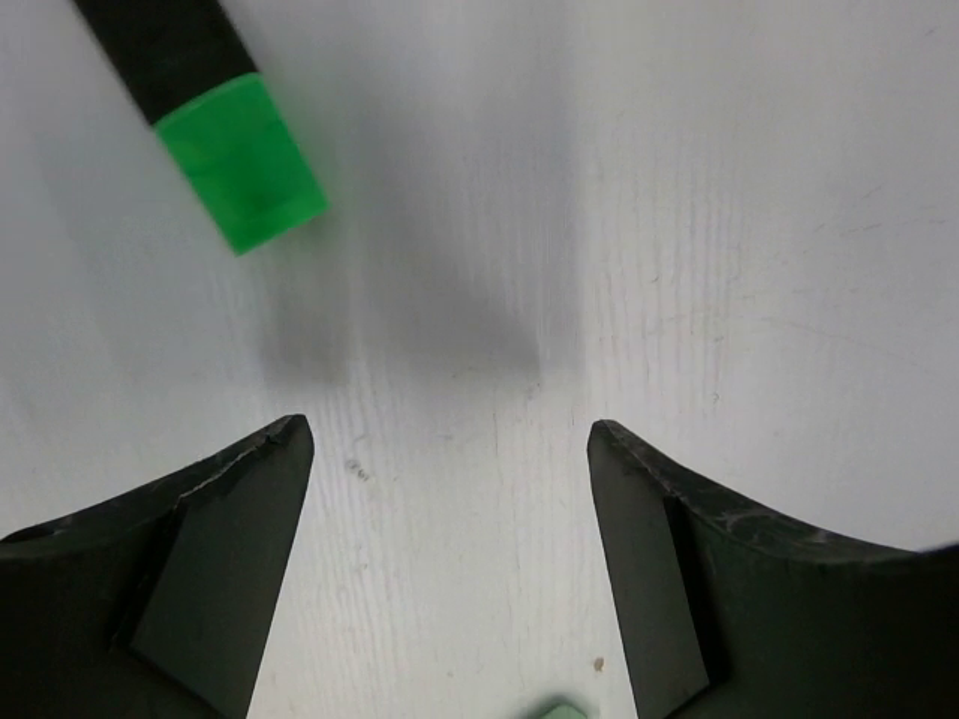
1. What is the depth gap between the gripper fingertips and the highlighter at (177, 53), along the approach direction only in inches? Format: JSON
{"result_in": 1.7}
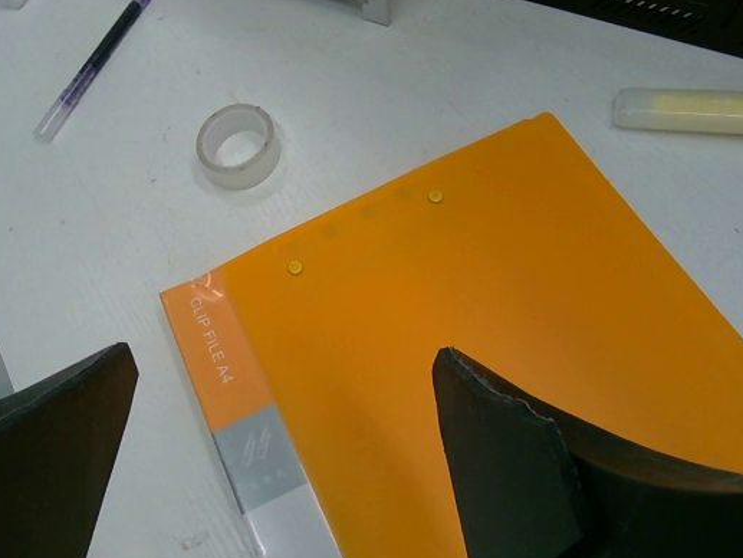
2. What is the depth gap between the gripper fingertips and the tape roll at (237, 118), along the approach direction only in inches? Format: JSON
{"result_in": 9.2}
